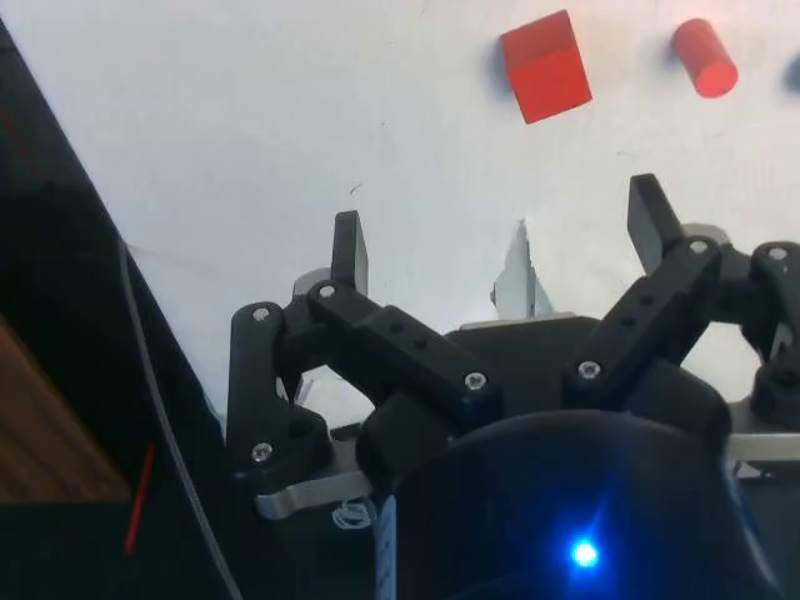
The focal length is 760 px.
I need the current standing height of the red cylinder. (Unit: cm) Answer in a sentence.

The red cylinder rises 6.1 centimeters from the tabletop.

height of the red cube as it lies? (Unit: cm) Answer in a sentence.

The red cube stands 5.1 centimeters high.

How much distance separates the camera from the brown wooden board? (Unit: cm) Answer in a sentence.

The range from the camera to the brown wooden board is 106.6 centimeters.

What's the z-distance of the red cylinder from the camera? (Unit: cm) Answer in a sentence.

Seen from the camera, the red cylinder lies at a depth of 50.9 centimeters.

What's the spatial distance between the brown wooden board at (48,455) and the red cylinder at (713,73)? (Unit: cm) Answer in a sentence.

A string stretched from the brown wooden board at (48,455) to the red cylinder at (713,73) would measure 96.3 centimeters.

